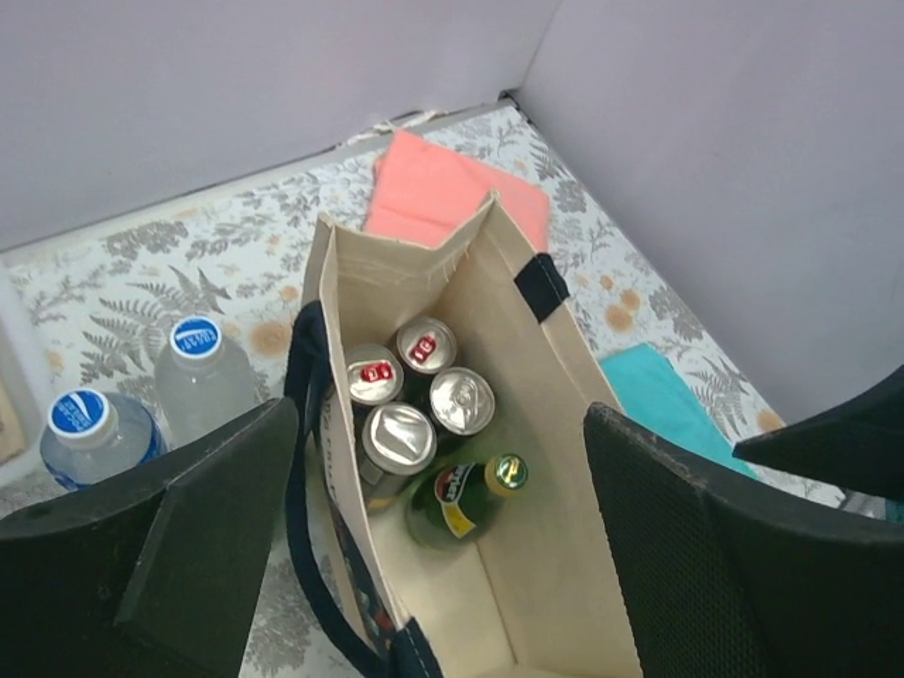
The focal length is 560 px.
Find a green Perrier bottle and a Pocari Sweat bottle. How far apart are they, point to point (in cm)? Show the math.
Green Perrier bottle: at (456, 502), depth ≈ 41.6 cm
Pocari Sweat bottle: at (202, 370), depth ≈ 34.2 cm
Gap in the image plane ≈ 18.9 cm
Depth gap = 41.6 − 34.2 = 7.4 cm
Distance = √(gap in the image plane² + depth gap²) = √(18.9² + 7.4²) = 20.3 cm
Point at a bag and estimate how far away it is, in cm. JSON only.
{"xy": [523, 603], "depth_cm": 47.5}
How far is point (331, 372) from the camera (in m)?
0.311
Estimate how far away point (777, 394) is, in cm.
74.4
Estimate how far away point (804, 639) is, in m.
0.061
